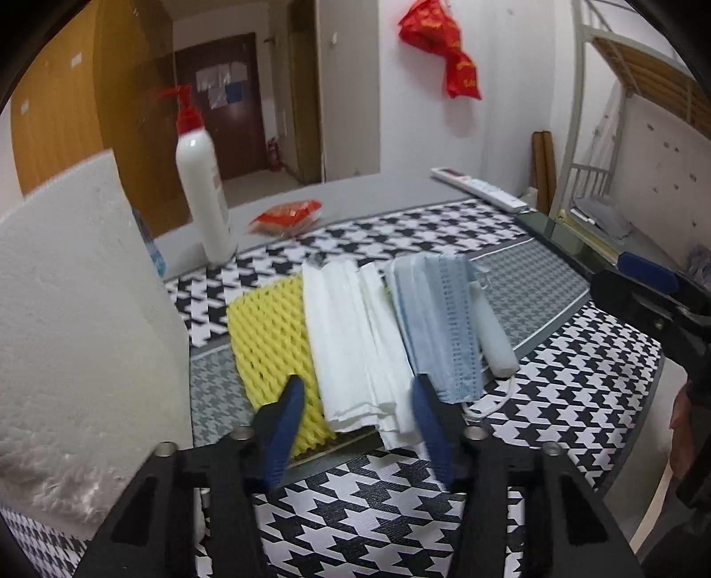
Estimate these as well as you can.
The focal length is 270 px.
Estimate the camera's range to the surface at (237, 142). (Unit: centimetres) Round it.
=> 280 centimetres
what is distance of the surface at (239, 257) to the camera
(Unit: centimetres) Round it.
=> 28 centimetres
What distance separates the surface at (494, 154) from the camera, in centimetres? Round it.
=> 142 centimetres
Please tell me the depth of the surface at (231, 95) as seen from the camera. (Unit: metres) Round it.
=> 2.34 metres
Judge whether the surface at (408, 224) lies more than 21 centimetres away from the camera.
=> yep
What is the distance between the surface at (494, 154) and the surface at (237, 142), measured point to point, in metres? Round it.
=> 3.03 metres
